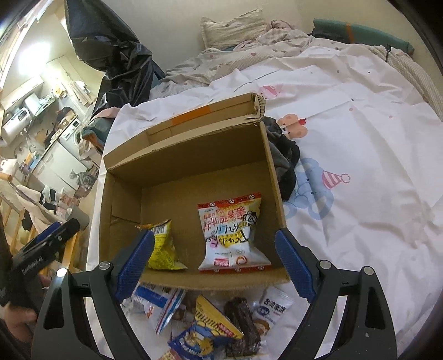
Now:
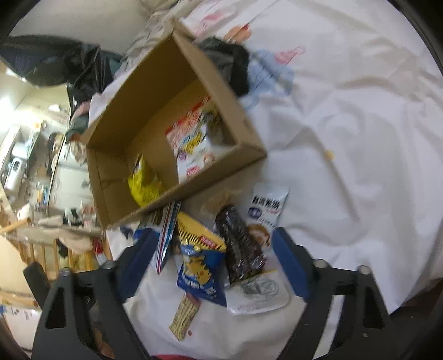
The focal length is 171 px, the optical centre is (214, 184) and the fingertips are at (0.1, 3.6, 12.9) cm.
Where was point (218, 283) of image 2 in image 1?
[214, 354]
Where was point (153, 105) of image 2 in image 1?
[196, 169]
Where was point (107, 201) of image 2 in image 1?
[111, 239]
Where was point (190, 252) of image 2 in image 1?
[206, 333]
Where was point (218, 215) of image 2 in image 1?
[228, 302]
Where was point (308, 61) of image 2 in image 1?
[348, 193]
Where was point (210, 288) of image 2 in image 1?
[207, 358]
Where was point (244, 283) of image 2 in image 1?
[238, 358]
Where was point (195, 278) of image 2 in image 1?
[197, 348]
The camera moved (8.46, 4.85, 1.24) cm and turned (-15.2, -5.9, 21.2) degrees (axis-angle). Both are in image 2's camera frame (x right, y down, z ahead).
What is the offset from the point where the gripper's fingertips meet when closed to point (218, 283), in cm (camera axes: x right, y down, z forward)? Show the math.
Match in image 1: (214, 354)
Lens distortion: too large to triangulate
Depth ≈ 16.8 cm
Right of the camera ≈ 0.5 cm
Down from the camera ≈ 11.2 cm
From the fingertips = (right, down, depth) − fingertips = (0.5, 11.2, 16.8) − (0.1, 3.6, 12.9) = (0.4, 7.6, 3.9) cm
If I closed now, would that point be between the fingertips? no
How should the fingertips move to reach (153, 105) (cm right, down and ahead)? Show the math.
Match in image 1: (196, 169)
Lens distortion: too large to triangulate
Depth ≈ 26.9 cm
Right of the camera ≈ -10.9 cm
Down from the camera ≈ -14.2 cm
From the fingertips = (right, down, depth) − fingertips = (-10.9, -14.2, 26.9) − (0.1, 3.6, 12.9) = (-11.0, -17.8, 14.0) cm
If I closed now, would that point be between the fingertips? no
